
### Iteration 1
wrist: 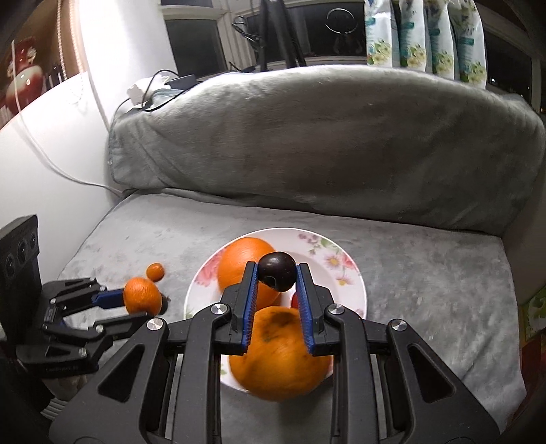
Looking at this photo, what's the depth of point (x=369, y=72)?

~16.3 cm.

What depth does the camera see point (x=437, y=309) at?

~15.3 cm.

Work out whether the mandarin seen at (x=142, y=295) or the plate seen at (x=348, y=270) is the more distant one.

The plate.

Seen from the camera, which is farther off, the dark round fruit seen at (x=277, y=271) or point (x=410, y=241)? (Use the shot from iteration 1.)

Point (x=410, y=241).


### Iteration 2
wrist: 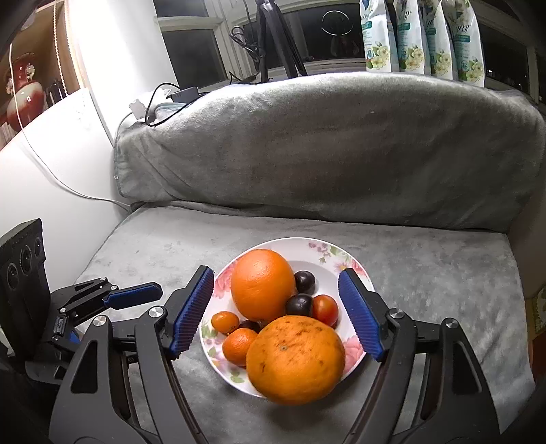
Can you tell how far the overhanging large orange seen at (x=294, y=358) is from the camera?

~10.8 cm.

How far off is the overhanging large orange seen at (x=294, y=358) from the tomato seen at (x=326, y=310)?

~7.6 cm.


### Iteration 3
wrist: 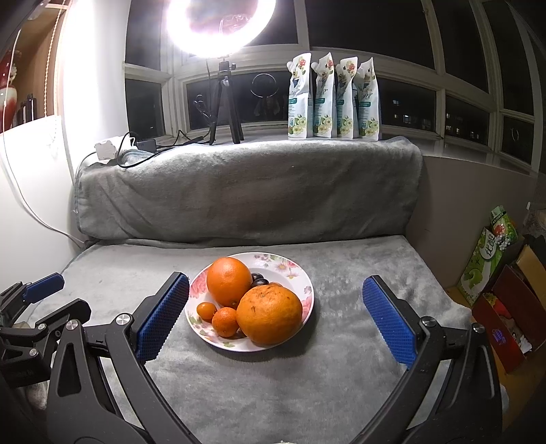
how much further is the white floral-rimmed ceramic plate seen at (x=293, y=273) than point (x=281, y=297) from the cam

~10.5 cm.

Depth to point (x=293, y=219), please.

~39.8 cm.

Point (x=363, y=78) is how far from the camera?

~44.1 cm.

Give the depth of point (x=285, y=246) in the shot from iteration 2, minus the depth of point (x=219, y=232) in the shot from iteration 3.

-15.5 cm.

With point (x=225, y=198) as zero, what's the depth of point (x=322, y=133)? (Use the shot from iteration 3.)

~13.3 cm.

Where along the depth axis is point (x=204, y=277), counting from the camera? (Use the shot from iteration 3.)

~30.7 cm.

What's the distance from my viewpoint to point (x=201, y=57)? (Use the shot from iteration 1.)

~70.6 cm.

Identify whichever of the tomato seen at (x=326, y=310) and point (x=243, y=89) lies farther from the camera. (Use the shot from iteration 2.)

Point (x=243, y=89).

